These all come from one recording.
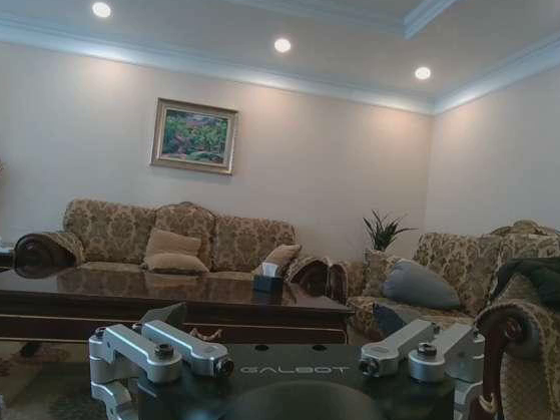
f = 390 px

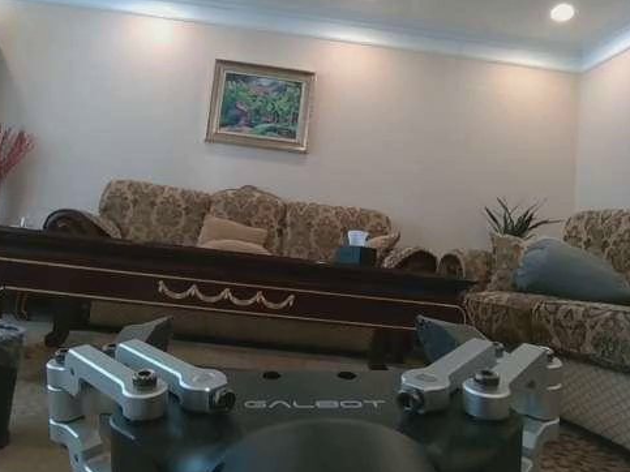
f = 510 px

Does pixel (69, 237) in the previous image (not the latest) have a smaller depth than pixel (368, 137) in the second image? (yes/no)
yes
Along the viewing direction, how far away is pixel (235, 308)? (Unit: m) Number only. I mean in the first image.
1.74
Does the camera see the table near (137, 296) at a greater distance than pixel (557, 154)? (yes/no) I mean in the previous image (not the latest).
no
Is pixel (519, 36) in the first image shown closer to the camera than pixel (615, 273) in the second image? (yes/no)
no
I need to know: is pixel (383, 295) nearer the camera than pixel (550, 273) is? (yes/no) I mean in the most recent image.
yes
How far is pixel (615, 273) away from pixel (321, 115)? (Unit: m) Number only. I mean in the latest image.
2.40
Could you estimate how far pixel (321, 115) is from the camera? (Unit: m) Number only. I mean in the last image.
4.06
